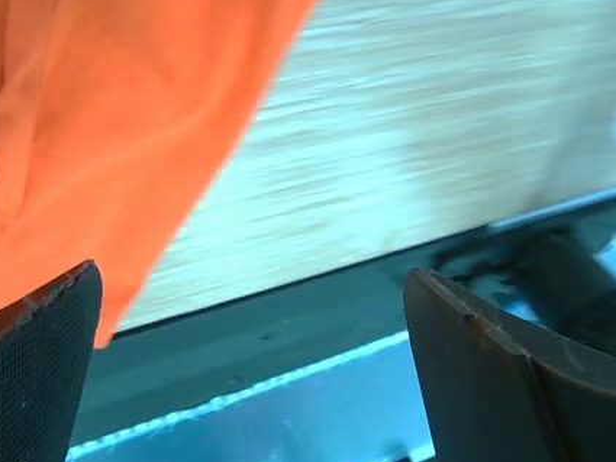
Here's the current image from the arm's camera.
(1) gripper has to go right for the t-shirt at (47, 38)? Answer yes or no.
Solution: No
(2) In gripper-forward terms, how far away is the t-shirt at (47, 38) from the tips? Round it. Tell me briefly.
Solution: 7 centimetres or so.
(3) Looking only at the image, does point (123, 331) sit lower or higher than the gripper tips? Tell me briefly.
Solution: In the image, point (123, 331) appears lower than the gripper tips.
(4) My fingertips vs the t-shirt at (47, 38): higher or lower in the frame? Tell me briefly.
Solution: In the frame, the fingertips appear lower than the t-shirt at (47, 38).
